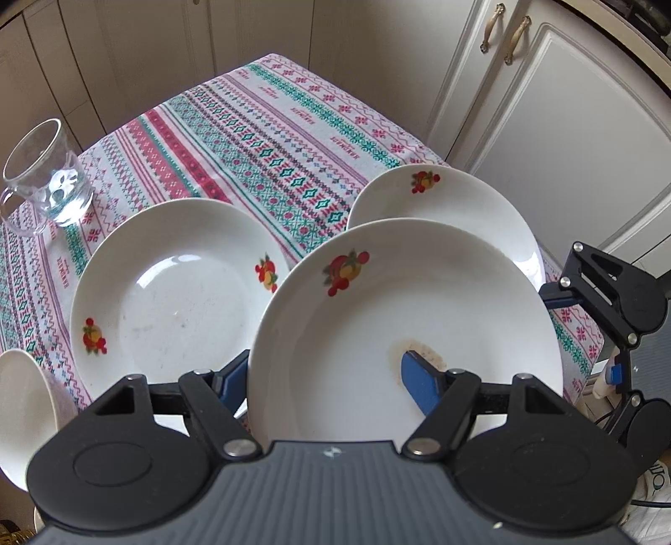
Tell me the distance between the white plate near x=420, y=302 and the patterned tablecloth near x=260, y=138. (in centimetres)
24.8 cm
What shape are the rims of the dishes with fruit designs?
Round.
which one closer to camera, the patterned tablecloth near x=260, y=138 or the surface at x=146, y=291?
The surface at x=146, y=291
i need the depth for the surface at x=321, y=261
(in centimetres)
14.7 cm
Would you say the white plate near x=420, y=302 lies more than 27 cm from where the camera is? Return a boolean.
False
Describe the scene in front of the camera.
White dishes decorated with small fruit designs are set out on a table with a colourful patterned cloth, and a black gripper with blue pads is at the front with one dish held close to the camera. A clear glass mug and a plain white cup are on the left. Pale cabinets stand behind the table.
